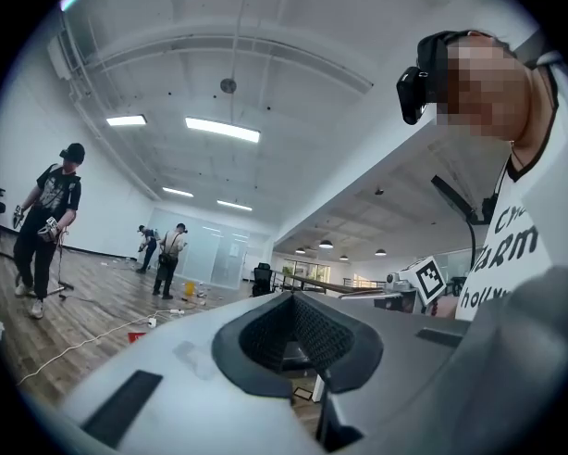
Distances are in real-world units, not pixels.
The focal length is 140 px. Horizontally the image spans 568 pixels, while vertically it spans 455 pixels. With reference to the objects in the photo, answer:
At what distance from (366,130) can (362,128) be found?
149 mm

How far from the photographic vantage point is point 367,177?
4.350 feet

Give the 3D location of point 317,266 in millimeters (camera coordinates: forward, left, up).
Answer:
(7011, -1735, -2023)

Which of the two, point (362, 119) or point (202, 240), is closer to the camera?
point (362, 119)

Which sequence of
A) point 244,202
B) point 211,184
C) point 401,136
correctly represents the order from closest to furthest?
point 401,136
point 211,184
point 244,202

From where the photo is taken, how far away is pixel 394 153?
37.01 inches

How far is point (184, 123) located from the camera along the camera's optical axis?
8.160 ft

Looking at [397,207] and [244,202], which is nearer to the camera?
[397,207]

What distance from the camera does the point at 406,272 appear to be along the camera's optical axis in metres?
0.212

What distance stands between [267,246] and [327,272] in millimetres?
3550

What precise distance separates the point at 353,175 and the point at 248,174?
3.572 metres

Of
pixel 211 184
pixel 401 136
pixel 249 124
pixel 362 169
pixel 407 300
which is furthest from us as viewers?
pixel 211 184

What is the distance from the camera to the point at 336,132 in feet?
7.412

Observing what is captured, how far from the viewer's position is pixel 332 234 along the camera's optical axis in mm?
6964

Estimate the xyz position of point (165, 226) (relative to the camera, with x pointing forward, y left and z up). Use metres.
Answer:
(4.714, 4.761, 0.009)

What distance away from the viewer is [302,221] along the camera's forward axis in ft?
9.870

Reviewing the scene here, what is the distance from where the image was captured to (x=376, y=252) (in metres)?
5.999

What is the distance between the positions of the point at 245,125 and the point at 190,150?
2134 millimetres

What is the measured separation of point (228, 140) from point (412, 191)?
514.6cm

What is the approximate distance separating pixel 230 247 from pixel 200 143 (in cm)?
374.4

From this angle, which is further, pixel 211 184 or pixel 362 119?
pixel 211 184

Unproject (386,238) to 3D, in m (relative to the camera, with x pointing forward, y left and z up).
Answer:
(6.149, -5.181, -0.596)

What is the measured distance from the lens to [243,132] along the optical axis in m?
1.742
